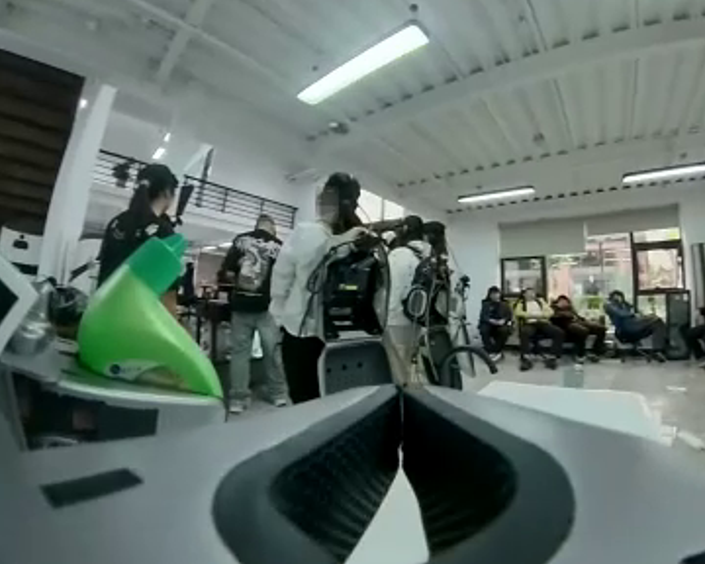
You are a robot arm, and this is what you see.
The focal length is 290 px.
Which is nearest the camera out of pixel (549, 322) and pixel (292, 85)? pixel (292, 85)
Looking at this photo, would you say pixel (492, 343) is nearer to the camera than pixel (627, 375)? no
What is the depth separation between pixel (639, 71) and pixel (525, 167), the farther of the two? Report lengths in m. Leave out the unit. 2.10
